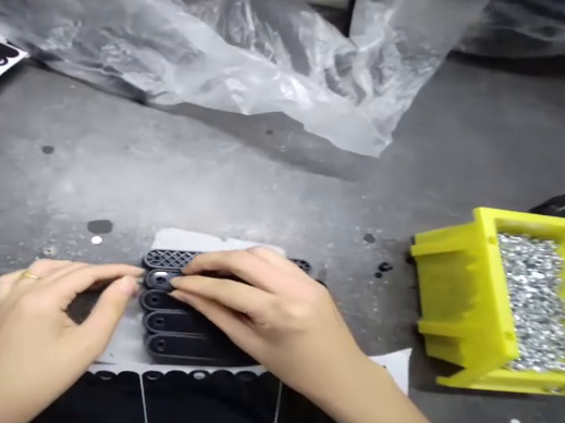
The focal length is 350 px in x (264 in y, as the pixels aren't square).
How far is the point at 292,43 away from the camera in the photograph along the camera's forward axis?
370 mm

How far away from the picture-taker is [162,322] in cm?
23.1

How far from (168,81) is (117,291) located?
0.26 metres

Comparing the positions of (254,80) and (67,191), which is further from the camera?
(254,80)

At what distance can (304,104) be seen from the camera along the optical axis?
318 millimetres

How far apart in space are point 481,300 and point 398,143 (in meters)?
0.23

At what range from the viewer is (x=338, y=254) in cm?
36.0

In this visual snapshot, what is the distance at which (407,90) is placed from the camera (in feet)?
1.49

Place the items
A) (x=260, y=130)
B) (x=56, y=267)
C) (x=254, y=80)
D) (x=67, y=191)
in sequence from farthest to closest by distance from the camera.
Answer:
(x=260, y=130)
(x=254, y=80)
(x=67, y=191)
(x=56, y=267)

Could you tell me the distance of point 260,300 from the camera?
0.20 m

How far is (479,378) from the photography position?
0.31 m

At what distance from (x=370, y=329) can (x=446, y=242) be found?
0.393ft

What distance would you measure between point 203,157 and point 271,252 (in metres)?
0.16

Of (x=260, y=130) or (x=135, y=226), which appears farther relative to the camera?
(x=260, y=130)

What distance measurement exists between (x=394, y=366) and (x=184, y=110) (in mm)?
343

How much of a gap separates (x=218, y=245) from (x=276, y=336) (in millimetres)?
132

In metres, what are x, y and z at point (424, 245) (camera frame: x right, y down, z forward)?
(0.121, 0.043, 0.382)

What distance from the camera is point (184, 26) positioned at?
1.045ft

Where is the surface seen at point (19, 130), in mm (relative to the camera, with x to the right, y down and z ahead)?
(-234, -101, 263)

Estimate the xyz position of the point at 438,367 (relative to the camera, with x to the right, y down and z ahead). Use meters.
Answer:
(0.129, 0.184, 0.360)

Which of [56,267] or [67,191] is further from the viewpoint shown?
[67,191]

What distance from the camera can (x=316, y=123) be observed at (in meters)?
0.33

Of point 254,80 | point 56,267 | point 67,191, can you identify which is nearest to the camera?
point 56,267
